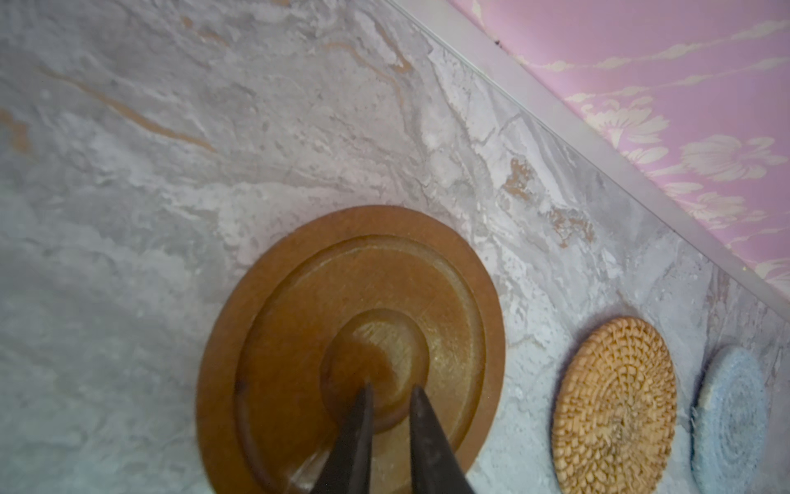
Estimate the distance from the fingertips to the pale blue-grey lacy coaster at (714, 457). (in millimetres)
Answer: 263
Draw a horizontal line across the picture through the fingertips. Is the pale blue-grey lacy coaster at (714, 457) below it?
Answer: yes
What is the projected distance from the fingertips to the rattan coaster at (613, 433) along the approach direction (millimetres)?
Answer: 31
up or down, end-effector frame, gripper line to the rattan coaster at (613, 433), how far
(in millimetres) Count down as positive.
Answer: +71
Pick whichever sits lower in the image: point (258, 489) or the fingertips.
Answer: point (258, 489)
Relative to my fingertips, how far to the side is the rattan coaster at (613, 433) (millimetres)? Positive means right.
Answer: +125
